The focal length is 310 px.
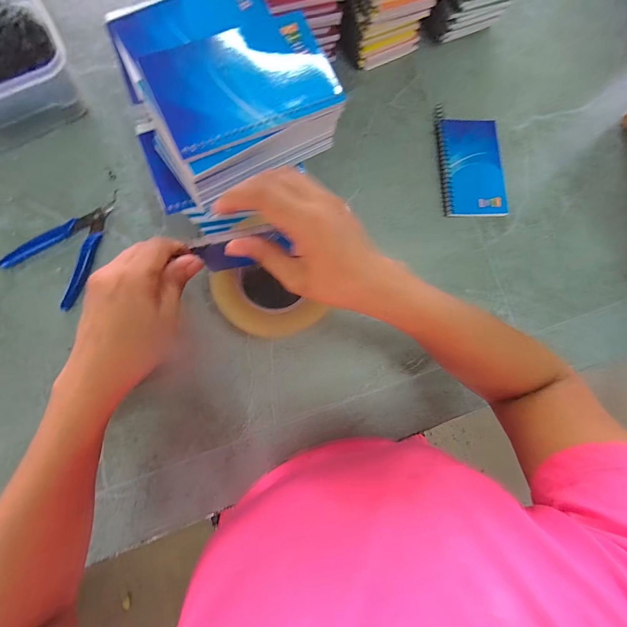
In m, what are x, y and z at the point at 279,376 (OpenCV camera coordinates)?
(-0.039, 0.073, 0.366)

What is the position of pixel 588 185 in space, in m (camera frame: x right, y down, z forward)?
(0.386, -0.180, 0.441)

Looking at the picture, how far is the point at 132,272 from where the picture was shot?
0.678ft

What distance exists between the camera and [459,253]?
0.407m

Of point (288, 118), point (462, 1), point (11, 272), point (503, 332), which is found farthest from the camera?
point (462, 1)

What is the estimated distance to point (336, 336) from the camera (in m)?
0.371

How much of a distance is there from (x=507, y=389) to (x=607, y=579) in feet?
0.473

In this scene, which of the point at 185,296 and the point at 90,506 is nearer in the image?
the point at 90,506

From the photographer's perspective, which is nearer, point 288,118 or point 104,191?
point 288,118

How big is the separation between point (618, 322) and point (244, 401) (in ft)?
1.644

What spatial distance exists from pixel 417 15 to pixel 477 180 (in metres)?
0.217

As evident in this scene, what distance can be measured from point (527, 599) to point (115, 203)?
47.8 centimetres

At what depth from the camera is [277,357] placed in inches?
14.45

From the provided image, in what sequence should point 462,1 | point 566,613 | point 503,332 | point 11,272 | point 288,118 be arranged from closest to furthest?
point 566,613
point 288,118
point 503,332
point 11,272
point 462,1

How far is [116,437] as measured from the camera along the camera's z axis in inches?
13.49

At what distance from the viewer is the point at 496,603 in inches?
5.85

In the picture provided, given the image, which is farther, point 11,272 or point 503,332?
point 11,272

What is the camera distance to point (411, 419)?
14.84 inches

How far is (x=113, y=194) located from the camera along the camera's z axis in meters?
0.370

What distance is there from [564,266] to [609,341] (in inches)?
4.54

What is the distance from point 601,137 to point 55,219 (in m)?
0.732

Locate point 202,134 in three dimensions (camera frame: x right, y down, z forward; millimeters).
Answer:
(-79, -128, 225)

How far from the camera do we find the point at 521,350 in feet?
0.887
